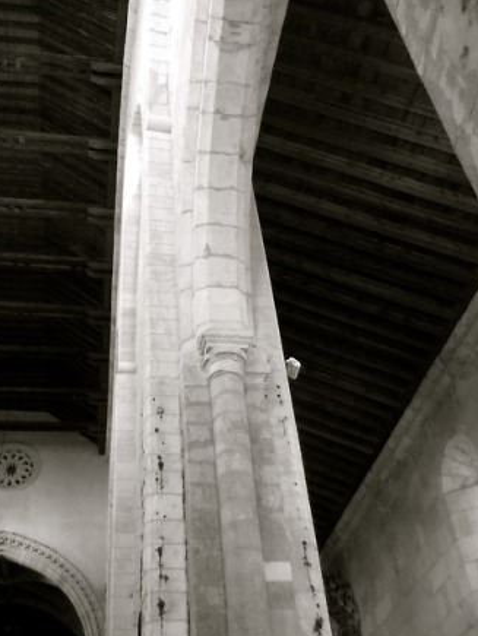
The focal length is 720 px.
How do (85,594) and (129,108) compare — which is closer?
(129,108)

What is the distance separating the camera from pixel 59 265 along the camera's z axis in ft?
36.9

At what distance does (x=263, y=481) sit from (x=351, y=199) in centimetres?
414

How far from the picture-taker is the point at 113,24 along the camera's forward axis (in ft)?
29.4

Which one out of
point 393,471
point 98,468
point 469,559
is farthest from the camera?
point 98,468

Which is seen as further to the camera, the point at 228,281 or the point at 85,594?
the point at 85,594

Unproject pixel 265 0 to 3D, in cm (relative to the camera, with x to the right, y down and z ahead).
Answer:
(17, -198, 441)

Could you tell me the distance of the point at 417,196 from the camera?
6729mm

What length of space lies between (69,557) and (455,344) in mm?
8357

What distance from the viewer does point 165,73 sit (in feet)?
21.7

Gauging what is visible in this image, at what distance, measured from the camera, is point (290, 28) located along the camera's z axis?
592 cm

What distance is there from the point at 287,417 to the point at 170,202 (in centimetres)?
236

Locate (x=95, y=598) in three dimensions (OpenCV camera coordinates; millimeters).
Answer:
(-2404, 4685, 12339)

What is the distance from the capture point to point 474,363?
743 cm

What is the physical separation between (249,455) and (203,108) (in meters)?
2.36

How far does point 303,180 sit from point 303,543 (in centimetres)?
442

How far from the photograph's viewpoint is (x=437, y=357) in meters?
7.78

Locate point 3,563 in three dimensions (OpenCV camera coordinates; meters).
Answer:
(-4.29, 4.46, 13.33)

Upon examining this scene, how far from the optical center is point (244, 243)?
456 centimetres

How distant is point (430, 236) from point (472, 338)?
45.5 inches

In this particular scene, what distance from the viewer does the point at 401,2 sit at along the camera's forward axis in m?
1.48

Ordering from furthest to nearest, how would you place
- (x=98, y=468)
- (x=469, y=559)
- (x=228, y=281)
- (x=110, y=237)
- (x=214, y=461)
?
(x=98, y=468) → (x=110, y=237) → (x=469, y=559) → (x=228, y=281) → (x=214, y=461)

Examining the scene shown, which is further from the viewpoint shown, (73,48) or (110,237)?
(110,237)
